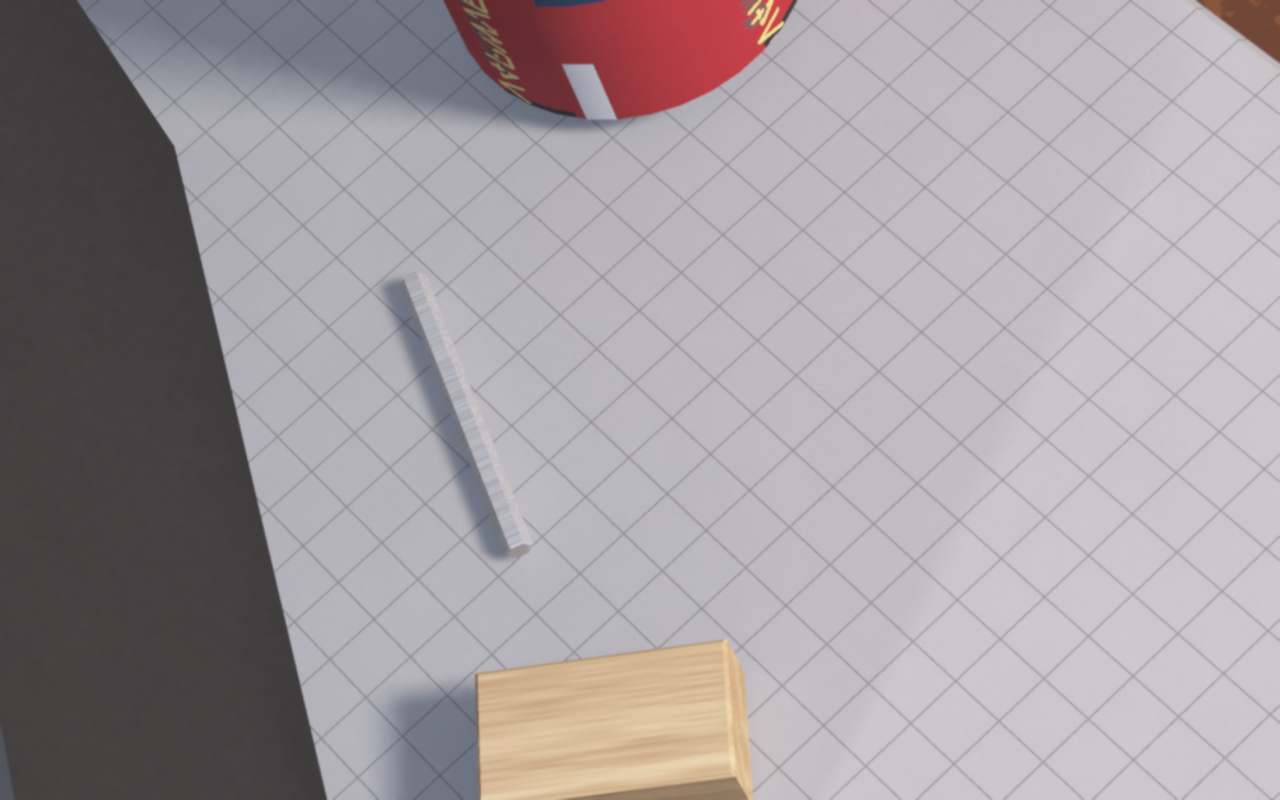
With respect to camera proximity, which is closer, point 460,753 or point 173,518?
point 173,518

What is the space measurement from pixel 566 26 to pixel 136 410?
11.2 centimetres

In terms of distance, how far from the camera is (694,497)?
59.8cm

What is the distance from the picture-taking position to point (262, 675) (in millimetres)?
571

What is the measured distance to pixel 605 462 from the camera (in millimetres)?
606

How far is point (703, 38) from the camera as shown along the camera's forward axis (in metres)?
0.615

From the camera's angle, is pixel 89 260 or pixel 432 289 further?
pixel 432 289

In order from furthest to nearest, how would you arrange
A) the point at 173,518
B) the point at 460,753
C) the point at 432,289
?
the point at 432,289
the point at 460,753
the point at 173,518

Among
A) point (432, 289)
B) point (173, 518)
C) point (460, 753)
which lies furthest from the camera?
point (432, 289)

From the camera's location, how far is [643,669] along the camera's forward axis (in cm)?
56.7

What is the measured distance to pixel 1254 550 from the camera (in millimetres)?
570

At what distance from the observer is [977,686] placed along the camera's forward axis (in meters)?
0.570

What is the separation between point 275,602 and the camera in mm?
602

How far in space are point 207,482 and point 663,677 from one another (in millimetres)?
86

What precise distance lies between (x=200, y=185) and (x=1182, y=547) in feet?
0.671

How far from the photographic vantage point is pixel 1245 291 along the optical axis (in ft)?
1.944

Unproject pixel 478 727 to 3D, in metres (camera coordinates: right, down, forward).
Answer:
(-0.027, 0.055, 0.570)

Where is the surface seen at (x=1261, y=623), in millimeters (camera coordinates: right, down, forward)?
(103, 37, 564)

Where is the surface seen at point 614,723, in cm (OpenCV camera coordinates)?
(-0.4, 5.4, 56.4)

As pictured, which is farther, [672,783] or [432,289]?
[432,289]

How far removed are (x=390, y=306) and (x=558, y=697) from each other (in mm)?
97

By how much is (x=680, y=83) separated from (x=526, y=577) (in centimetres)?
9.7

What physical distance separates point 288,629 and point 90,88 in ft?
0.335
